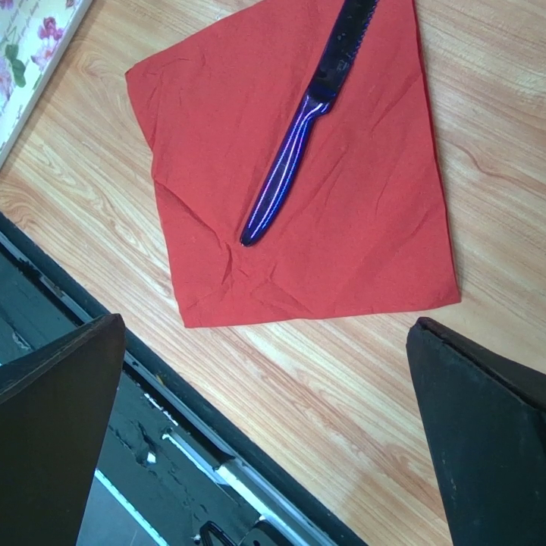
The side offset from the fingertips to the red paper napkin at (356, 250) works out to 5.5 centimetres right.
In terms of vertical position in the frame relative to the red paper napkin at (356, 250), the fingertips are further down.
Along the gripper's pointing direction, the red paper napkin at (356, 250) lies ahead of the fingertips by 11.5 centimetres.
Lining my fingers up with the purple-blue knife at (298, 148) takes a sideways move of 2.0 centimetres right.
